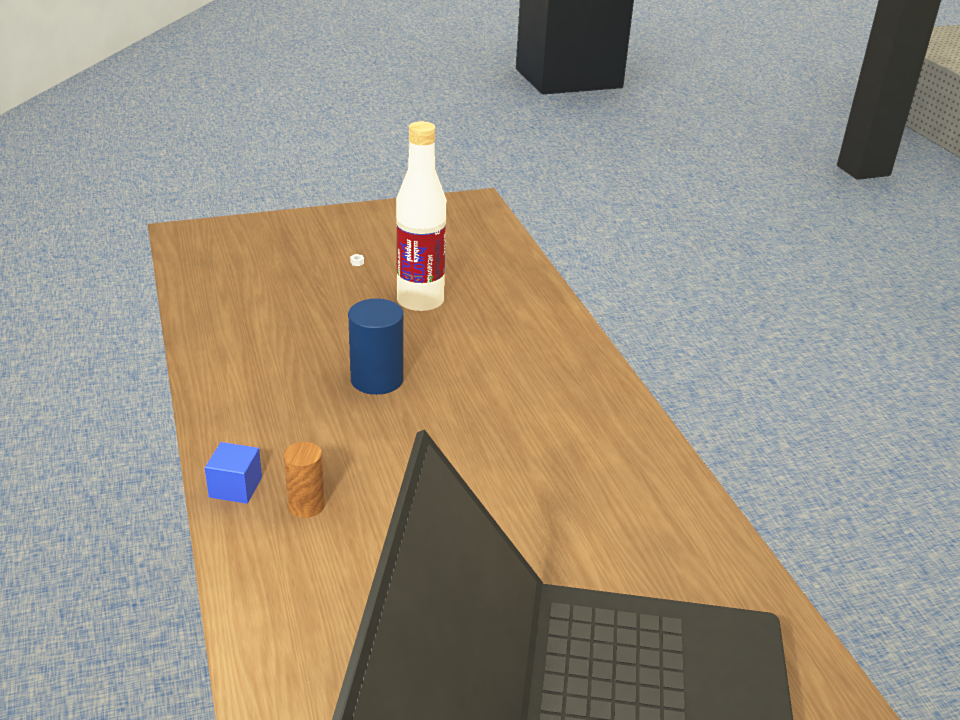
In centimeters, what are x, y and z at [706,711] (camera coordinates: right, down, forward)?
(17.7, 27.4, 80.7)

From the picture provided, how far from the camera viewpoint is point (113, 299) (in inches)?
103.63

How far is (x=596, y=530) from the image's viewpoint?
3.232 ft

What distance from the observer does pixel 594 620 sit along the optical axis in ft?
2.880

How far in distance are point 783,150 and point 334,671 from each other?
3170mm

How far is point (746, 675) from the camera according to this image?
0.837m

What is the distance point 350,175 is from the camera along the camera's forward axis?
10.825 ft

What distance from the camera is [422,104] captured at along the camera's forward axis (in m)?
3.834

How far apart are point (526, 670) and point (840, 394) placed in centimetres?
179.5

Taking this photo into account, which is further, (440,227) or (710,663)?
(440,227)

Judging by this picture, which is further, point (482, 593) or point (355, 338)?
point (355, 338)

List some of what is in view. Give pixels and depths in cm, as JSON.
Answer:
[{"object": "cylinder", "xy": [304, 479], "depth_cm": 95.6}, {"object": "bottle", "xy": [421, 225], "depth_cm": 122.9}]

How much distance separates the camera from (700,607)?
89.5cm

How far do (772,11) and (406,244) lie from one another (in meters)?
4.370

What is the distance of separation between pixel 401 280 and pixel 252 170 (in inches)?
85.50

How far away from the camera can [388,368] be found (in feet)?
3.714

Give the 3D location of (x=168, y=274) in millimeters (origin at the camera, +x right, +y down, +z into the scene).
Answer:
(-405, -111, 1345)

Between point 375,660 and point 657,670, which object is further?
point 657,670
